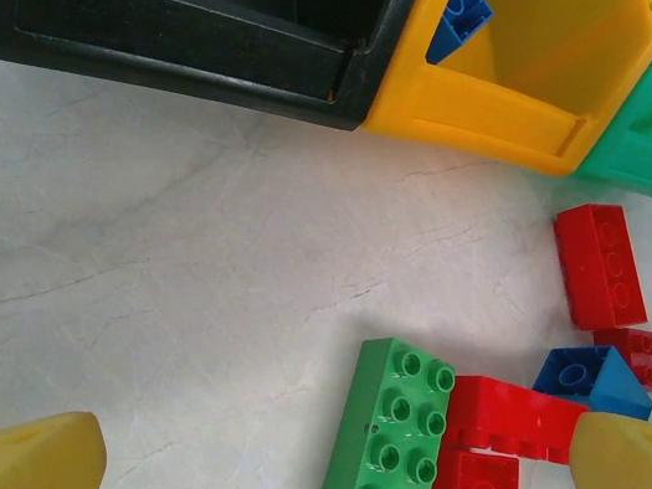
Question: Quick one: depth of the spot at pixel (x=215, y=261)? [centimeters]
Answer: ~16.7 cm

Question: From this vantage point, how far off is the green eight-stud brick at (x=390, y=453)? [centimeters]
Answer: ~16.1 cm

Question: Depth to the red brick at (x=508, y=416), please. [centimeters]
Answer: ~17.6 cm

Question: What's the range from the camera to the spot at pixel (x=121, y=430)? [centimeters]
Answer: ~14.1 cm

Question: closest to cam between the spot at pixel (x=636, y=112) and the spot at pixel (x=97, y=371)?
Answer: the spot at pixel (x=97, y=371)

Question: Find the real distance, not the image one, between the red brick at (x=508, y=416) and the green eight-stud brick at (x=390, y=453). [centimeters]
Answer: ~4.9 cm

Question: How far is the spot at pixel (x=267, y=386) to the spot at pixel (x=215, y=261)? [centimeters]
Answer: ~4.7 cm

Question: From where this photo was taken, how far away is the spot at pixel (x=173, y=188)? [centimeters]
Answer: ~16.6 cm

